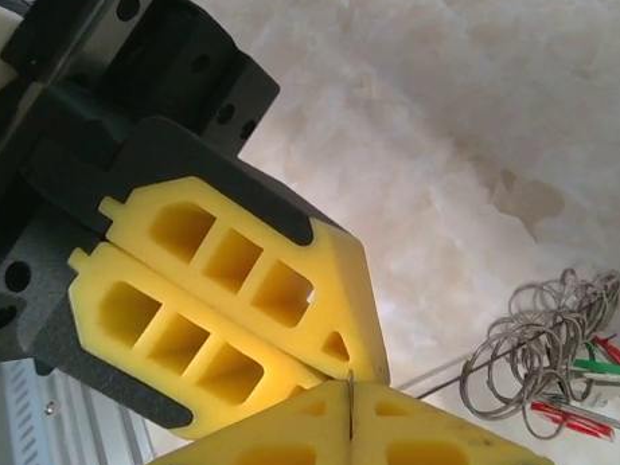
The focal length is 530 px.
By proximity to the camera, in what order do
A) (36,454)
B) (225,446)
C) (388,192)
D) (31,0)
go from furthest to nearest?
(31,0), (36,454), (388,192), (225,446)

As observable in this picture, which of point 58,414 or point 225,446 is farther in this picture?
point 58,414

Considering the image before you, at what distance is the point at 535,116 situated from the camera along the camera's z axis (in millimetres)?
280

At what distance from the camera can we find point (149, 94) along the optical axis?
13.1 centimetres

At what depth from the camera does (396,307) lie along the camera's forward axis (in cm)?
29.2

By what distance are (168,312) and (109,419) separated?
0.33 m

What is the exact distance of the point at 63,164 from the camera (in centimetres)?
10.7

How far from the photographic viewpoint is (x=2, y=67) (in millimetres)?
116

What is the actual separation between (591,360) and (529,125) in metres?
0.13

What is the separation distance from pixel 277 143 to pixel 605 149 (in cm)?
21.9

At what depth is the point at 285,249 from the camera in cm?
10.4

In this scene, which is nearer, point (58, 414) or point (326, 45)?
point (326, 45)

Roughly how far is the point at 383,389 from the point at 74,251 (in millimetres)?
67

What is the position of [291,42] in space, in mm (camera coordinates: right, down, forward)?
(-15, -151, 416)

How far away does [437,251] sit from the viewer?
28.8cm

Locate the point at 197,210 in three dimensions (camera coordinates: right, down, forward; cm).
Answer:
(-2.2, -0.5, 10.8)

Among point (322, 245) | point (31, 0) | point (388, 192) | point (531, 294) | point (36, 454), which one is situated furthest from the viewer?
point (31, 0)

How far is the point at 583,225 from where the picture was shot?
249 mm

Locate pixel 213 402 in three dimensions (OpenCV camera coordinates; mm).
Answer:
(-19, 34, 108)

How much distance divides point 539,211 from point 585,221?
0.074 ft

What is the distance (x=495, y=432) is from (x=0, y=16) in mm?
242

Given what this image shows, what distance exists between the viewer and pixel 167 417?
0.11 meters

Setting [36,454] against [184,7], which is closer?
[184,7]
